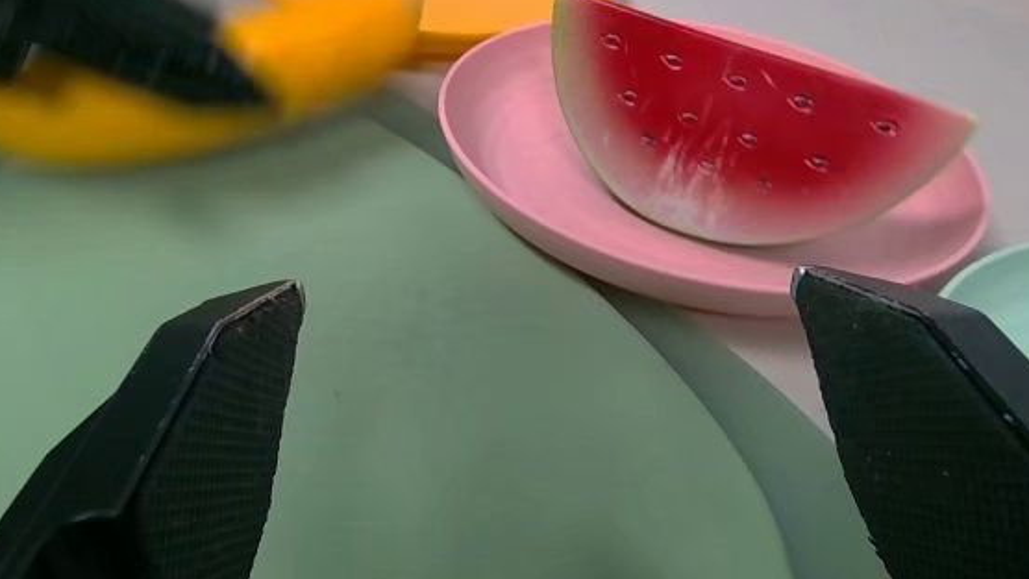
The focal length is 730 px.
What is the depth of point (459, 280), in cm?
22.5
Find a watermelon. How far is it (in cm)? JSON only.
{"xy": [731, 143], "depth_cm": 22.8}
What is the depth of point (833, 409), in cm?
9.3
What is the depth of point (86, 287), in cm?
21.5
